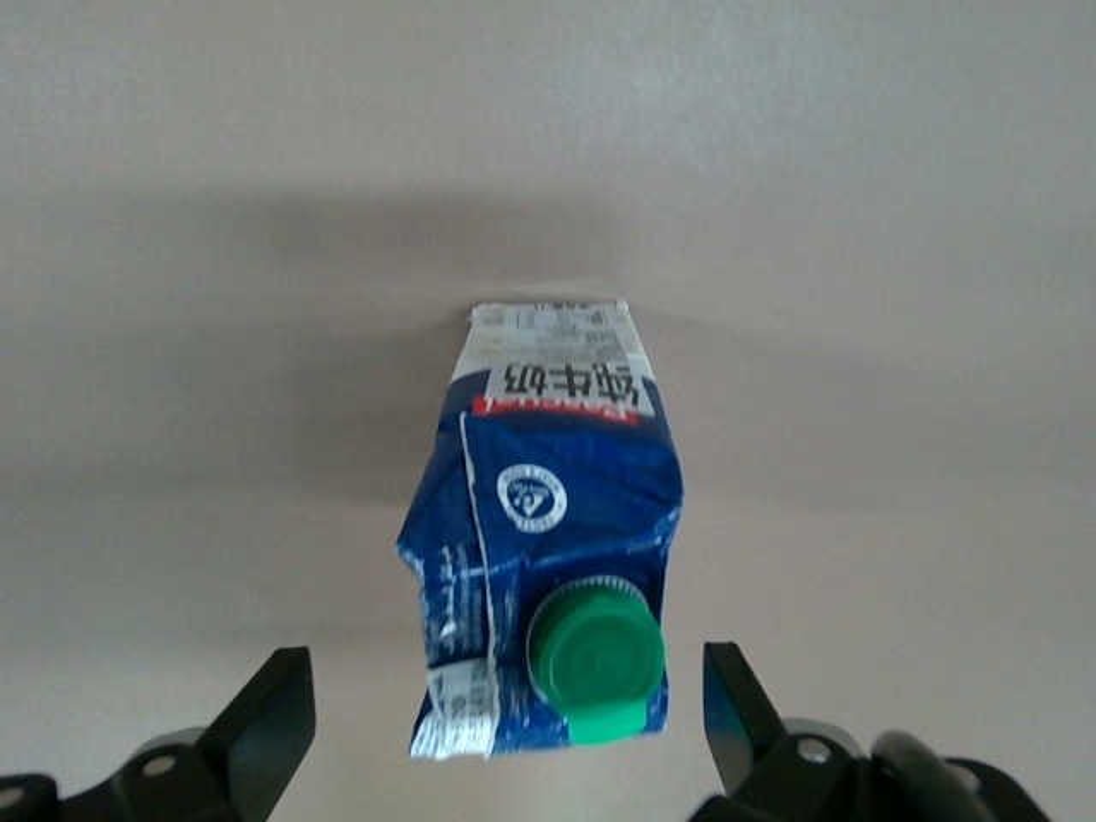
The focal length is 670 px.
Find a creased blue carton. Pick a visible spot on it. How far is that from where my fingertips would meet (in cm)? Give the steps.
Where the fingertips would meet: pixel (508, 655), depth ≈ 16.4 cm
Creased blue carton: pixel (550, 567), depth ≈ 14.4 cm
Ahead = object depth − fingertip depth = 14.4 − 16.4 = -2.0 cm
Right of the fingertips ≈ 1.1 cm
Down from the fingertips ≈ -2.6 cm
Straight-line distance = √(ahead² + right² + down²) = √((-2.0)² + 1.1² + (-2.6)²) = 3.5 cm
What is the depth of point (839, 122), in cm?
29.1
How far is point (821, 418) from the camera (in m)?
0.34
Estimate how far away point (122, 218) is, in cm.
30.6
